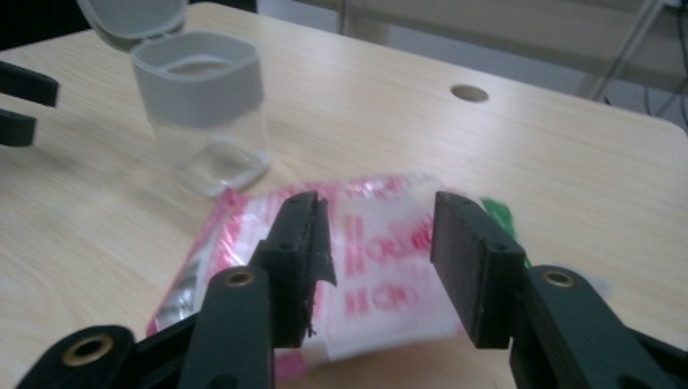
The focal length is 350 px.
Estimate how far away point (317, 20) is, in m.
2.338
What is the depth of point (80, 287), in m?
0.219
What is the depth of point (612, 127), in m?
0.422
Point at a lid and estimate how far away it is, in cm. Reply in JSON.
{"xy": [127, 21], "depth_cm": 24.2}
